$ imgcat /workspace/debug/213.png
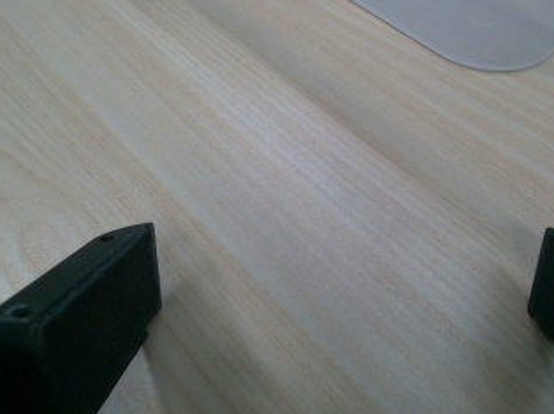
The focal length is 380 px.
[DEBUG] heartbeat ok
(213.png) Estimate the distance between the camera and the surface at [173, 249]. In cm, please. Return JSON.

{"estimate_cm": 10.5}

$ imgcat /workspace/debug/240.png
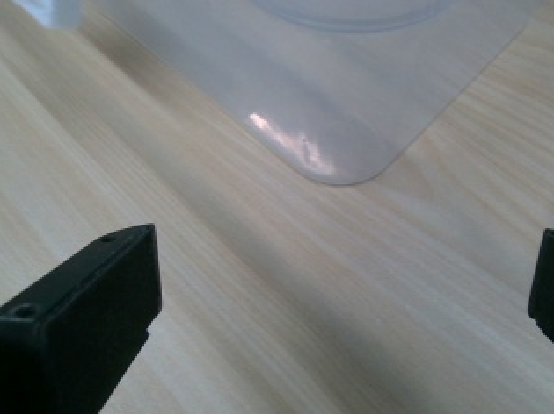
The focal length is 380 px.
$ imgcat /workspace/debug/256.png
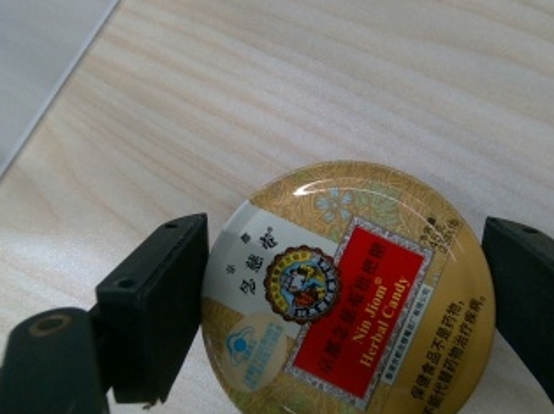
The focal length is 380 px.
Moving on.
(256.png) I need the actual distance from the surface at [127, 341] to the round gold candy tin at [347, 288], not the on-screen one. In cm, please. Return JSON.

{"estimate_cm": 4.1}

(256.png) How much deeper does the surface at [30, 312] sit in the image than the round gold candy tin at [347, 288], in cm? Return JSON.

{"estimate_cm": 4.7}

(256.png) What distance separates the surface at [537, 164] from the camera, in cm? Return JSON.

{"estimate_cm": 11.0}

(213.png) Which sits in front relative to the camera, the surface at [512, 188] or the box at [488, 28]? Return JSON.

{"estimate": "surface at [512, 188]"}

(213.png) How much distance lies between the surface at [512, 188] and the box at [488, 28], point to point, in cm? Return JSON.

{"estimate_cm": 7.0}

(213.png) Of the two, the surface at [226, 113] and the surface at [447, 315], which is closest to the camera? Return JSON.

{"estimate": "surface at [447, 315]"}

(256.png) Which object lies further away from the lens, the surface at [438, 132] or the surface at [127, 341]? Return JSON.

{"estimate": "surface at [438, 132]"}

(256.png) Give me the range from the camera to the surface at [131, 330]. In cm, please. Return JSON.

{"estimate_cm": 6.3}

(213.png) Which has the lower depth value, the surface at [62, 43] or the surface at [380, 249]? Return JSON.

{"estimate": "surface at [380, 249]"}

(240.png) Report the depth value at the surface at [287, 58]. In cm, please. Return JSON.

{"estimate_cm": 20.9}

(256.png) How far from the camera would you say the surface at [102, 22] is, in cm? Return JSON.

{"estimate_cm": 13.1}

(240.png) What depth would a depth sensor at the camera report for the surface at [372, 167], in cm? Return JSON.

{"estimate_cm": 17.5}

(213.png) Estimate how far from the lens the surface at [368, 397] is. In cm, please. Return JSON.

{"estimate_cm": 8.5}

